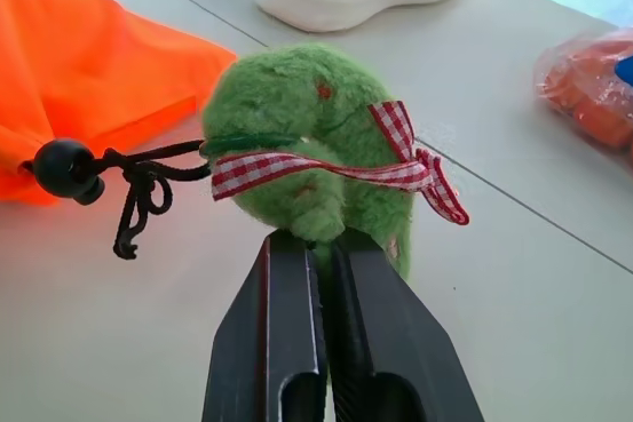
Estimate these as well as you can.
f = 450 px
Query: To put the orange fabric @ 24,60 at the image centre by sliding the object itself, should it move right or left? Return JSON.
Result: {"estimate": "right"}
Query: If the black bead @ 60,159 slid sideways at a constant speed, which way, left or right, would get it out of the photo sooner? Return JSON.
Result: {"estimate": "left"}
